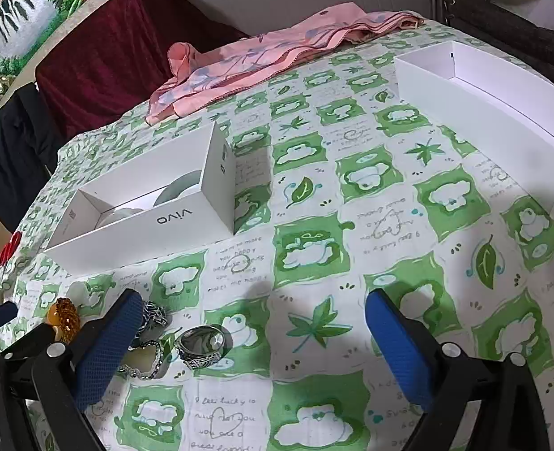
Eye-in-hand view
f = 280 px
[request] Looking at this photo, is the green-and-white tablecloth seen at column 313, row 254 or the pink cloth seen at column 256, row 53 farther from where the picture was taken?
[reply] The more distant is the pink cloth.
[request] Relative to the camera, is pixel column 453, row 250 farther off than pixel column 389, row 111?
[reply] no
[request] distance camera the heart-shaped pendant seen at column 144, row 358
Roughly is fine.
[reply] About 14 cm.
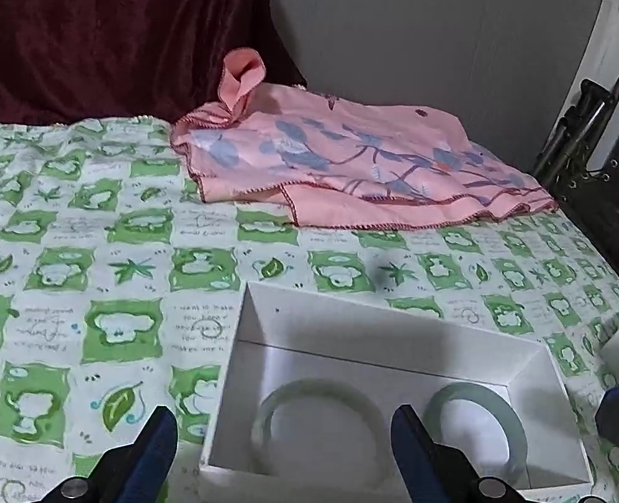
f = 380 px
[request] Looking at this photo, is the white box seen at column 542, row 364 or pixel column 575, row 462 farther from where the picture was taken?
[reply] The more distant is the white box seen at column 542, row 364.
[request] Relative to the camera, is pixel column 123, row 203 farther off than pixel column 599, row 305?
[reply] no
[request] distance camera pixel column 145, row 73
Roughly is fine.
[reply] About 39 cm.
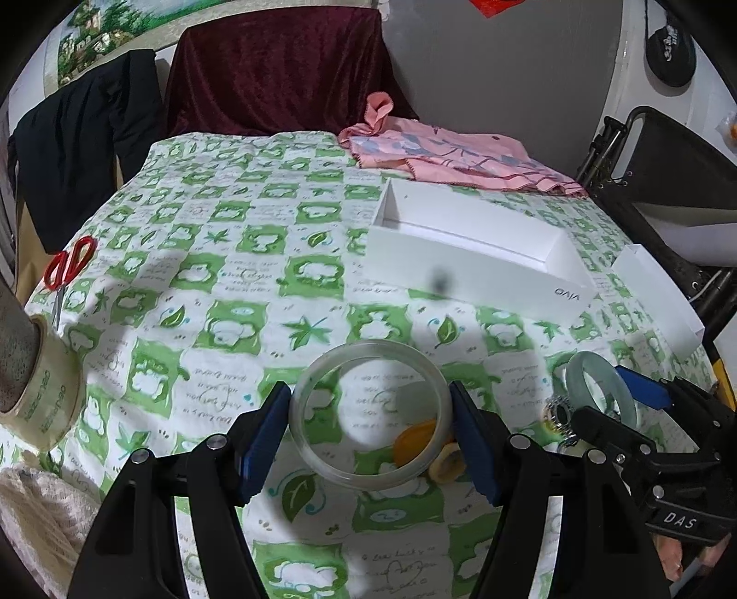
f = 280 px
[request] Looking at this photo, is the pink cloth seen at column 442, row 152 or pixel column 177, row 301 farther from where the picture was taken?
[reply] The more distant is the pink cloth seen at column 442, row 152.
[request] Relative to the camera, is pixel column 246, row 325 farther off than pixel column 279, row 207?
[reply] no
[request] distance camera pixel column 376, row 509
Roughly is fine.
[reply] About 11 cm.
